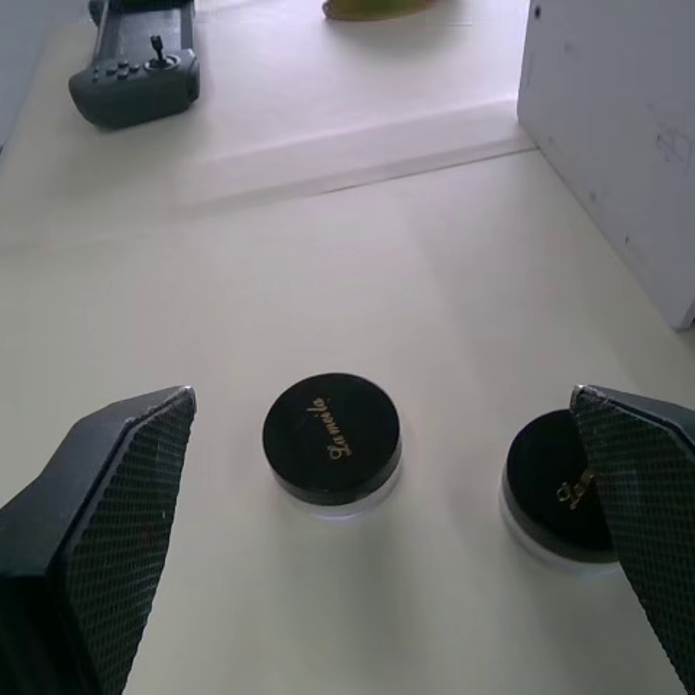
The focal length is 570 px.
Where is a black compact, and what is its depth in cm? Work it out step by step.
Location: (330, 430)
Endpoints: (264, 443), (400, 443)
Span in pixels = 400 - 264 = 136 px
Real span ≈ 4.8 cm
Depth = focal length × real span / span in pixels = 570 × 4.8 / 136 = 20.1 cm
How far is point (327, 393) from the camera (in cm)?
21.4
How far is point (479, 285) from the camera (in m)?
0.28
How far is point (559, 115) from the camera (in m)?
0.30
